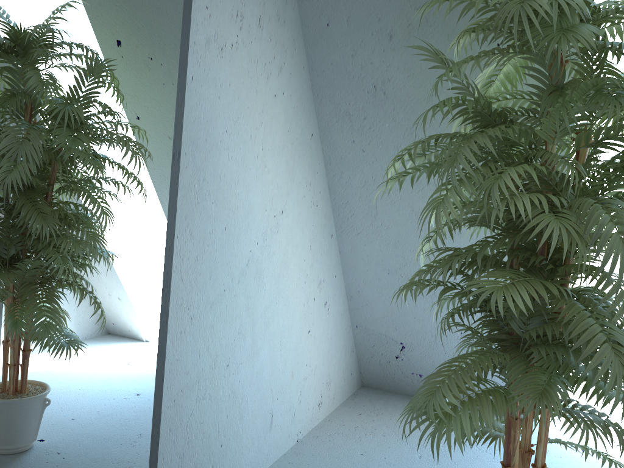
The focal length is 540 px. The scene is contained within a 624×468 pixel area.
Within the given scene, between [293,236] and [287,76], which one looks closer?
[287,76]

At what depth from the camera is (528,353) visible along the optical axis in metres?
1.50

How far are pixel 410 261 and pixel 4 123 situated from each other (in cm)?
218

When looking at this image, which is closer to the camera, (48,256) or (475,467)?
(48,256)

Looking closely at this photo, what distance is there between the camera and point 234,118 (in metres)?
1.91

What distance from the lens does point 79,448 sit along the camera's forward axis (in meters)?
1.39

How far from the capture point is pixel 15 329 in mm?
1183

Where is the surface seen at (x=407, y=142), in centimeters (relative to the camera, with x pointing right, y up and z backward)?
(44, 42, -249)

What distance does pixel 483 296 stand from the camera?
1251mm

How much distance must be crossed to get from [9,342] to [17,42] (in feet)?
2.09

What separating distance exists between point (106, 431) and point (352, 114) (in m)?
1.68

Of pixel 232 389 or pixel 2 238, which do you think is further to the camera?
pixel 232 389

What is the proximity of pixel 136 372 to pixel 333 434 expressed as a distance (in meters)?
1.60

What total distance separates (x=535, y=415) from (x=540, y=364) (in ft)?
0.67

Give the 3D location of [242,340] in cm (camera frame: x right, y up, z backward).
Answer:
(-27, -42, -211)

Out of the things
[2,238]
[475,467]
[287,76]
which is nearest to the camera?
[2,238]

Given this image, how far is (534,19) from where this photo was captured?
3.77 feet

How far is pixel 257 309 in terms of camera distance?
2202 mm

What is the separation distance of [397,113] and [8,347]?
71.1 inches

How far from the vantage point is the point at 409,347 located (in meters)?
3.34

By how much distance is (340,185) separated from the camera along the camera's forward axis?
278 cm

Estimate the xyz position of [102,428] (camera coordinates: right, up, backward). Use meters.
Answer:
(-0.57, -0.53, -1.46)

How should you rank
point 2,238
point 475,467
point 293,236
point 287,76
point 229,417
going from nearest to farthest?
1. point 2,238
2. point 229,417
3. point 287,76
4. point 293,236
5. point 475,467
